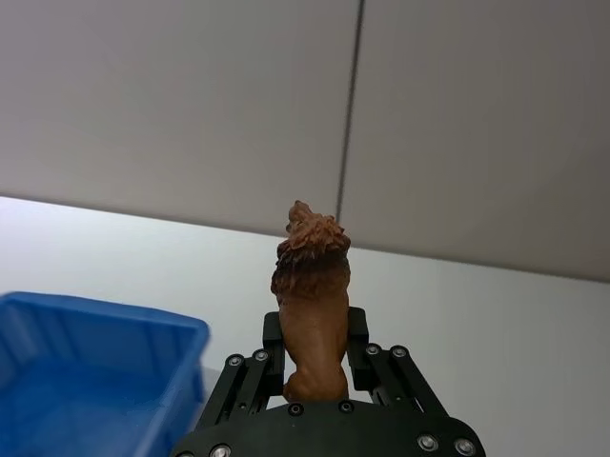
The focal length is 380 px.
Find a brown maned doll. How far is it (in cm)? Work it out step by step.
Pixel: (310, 271)
Edges: (277, 301), (348, 302)
Size in the image = √((348 − 277)² + (302 − 301)²) = 71 px
Physical size ≈ 3.0 cm
Depth = focal length × physical size ÷ size in the image = 380 × 3.0 ÷ 71 = 16.1 cm
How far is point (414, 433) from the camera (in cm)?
10.0
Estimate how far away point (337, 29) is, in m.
0.388
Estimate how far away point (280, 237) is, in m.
0.516
